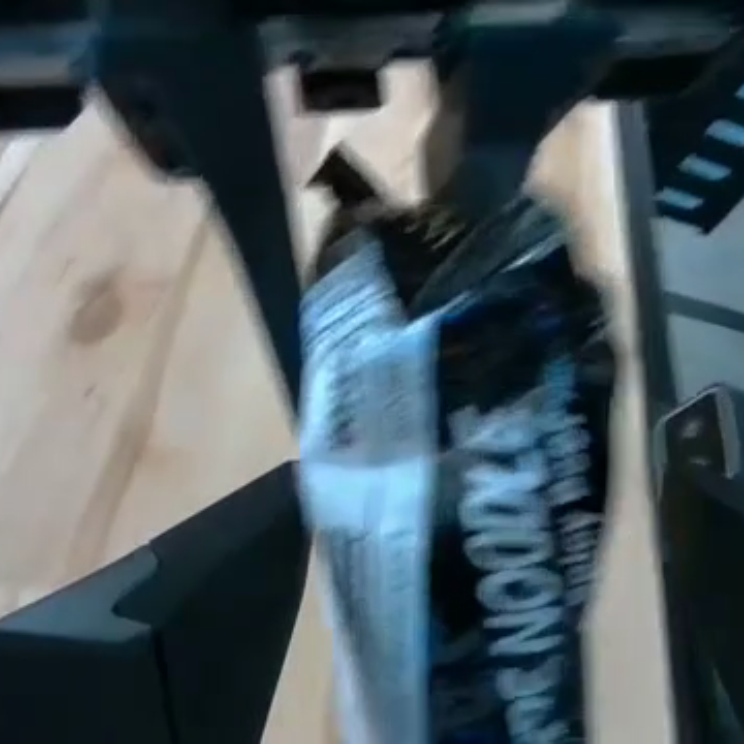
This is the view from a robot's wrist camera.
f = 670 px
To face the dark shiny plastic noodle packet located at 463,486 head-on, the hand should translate 1 cm to the left and 2 cm up.
